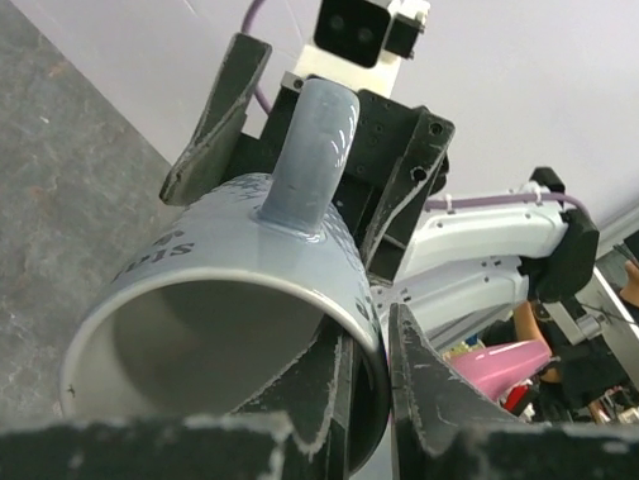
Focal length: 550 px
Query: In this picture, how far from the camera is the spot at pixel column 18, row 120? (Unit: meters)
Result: Roughly 0.615 meters from the viewpoint.
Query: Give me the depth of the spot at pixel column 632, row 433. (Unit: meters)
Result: It's roughly 0.032 meters from the lens.
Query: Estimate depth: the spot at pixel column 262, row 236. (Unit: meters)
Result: Estimated at 0.122 meters.
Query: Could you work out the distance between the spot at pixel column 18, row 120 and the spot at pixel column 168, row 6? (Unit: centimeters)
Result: Straight line: 26.6 centimeters.
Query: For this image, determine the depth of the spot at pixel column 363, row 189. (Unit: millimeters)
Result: I'd estimate 324 millimeters.
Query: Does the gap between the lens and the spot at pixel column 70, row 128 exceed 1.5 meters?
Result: Nope
